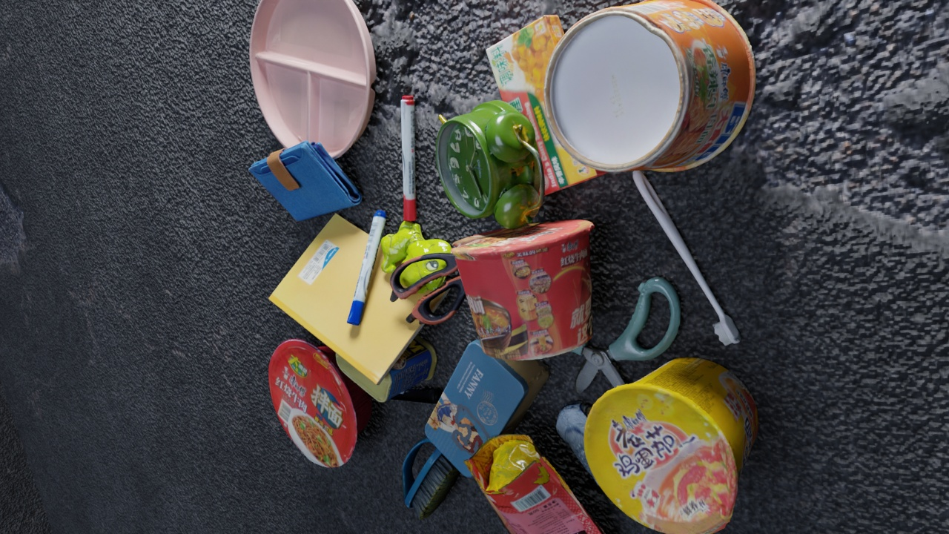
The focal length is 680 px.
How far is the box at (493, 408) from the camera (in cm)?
78.6
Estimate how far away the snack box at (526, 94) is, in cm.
65.8
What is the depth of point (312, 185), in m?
0.86
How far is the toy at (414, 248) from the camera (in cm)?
81.4
